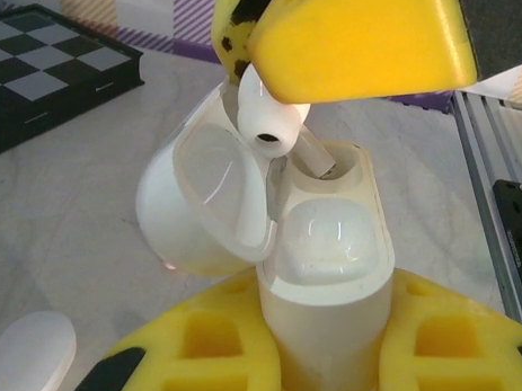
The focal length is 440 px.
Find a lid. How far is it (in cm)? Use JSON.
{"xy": [203, 215], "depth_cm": 5.5}
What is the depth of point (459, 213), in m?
0.459
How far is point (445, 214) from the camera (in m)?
0.453
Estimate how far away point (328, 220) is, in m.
0.071
